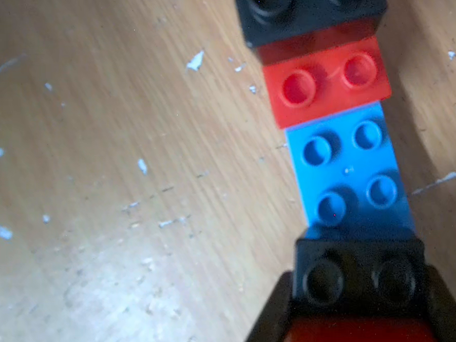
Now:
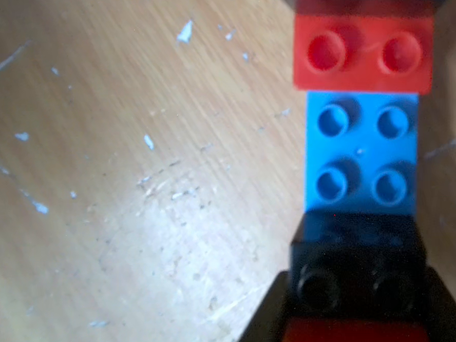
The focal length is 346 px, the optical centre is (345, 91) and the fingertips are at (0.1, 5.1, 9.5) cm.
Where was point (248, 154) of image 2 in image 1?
[245, 183]
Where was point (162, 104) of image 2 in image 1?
[163, 129]
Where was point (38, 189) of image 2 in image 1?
[4, 211]
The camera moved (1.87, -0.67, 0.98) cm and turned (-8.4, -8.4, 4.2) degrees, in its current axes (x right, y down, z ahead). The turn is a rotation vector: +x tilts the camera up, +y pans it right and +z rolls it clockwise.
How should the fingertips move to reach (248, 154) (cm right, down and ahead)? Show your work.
Match in image 1: (245, 183)
Lens distortion: small
With the camera's turn undone = (245, 183) rotated by (8.4, 8.4, -4.2) degrees = (305, 133)
Parallax in x = 305 - 248 = 57 px
Pixels from centre = 305 - 345 = -40 px
Depth = (focal length * move right - pixels from centre * move ahead) / parallax = (346 * 1.87 - (-40) * 0.98) / 57 = (647.02 - (-39.2)) / 57 = 686.22 / 57 = 12.0 cm
Right of the camera ~ -3.4 cm
Down from the camera ~ 2.0 cm
From the fingertips = (right, down, depth) - fingertips = (-3.4, 2.0, 12.0) - (0.1, 5.1, 9.5) = (-3.5, -3.1, 2.5) cm
Would the fingertips close on that exact spot? no
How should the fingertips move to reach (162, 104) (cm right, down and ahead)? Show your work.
Match in image 1: (163, 129)
Lens distortion: small
With the camera's turn undone = (163, 129) rotated by (8.4, 8.4, -4.2) degrees = (226, 88)
Parallax in x = 226 - 162 = 64 px
Pixels from centre = 226 - 345 = -119 px
Depth = (focal length * move right - pixels from centre * move ahead) / parallax = (346 * 1.87 - (-119) * 0.98) / 64 = (647.02 - (-116.62)) / 64 = 763.64 / 64 = 11.9 cm
Right of the camera = (x - centre x) * depth / focal length = (162 - 345) * 11.9 / 346 = -6.3 cm
Down from the camera = (y - centre y) * depth / focal length = (104 - 91) * 11.9 / 346 = 0.4 cm
From the fingertips = (right, down, depth) - fingertips = (-6.3, 0.4, 11.9) - (0.1, 5.1, 9.5) = (-6.4, -4.7, 2.4) cm
Would the fingertips close on that exact spot? no
